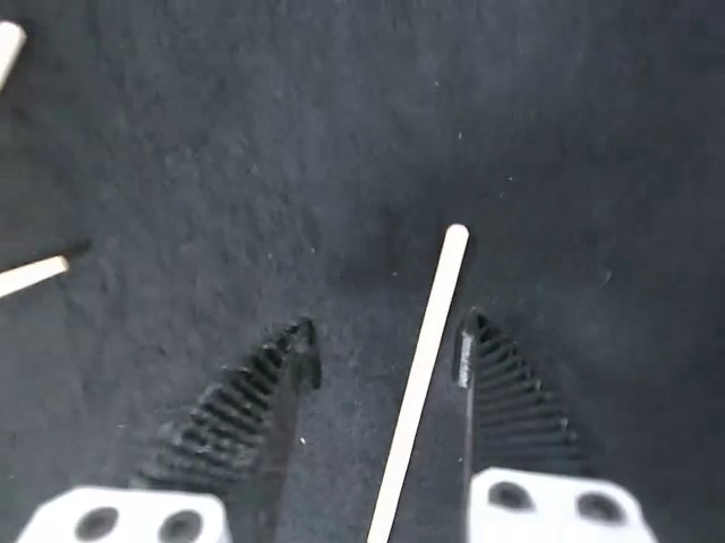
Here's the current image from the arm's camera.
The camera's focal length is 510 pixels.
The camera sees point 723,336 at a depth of 14.7 centimeters.
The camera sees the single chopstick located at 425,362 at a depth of 15.0 centimeters.
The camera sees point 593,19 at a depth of 13.0 centimeters.
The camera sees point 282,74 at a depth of 13.3 centimeters.
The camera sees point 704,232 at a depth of 14.1 centimeters.
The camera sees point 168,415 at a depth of 15.5 centimeters.
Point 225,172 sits 13.9 centimeters from the camera.
